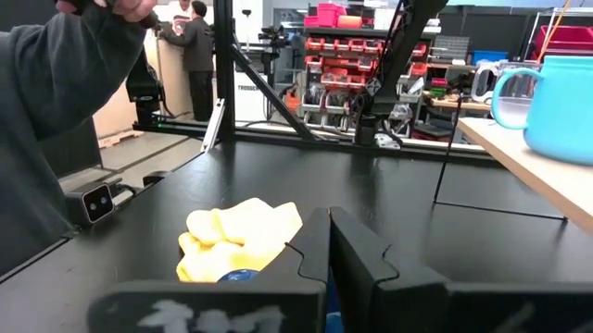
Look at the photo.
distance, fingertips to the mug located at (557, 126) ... 28cm
